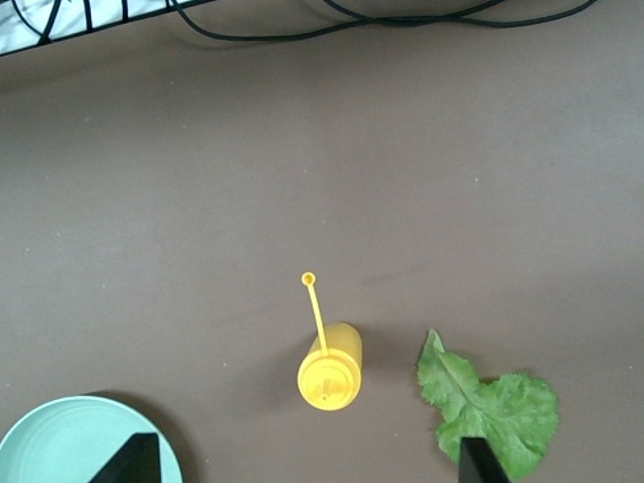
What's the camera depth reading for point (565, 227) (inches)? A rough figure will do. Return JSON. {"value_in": 20}
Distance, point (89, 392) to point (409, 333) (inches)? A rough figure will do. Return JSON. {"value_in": 13}
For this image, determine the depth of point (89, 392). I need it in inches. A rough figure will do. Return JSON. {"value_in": 21}
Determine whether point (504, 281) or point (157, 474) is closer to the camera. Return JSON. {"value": "point (157, 474)"}
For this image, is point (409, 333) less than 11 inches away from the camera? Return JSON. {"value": false}
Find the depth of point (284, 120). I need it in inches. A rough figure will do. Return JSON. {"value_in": 21}
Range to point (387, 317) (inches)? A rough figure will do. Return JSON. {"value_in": 20}
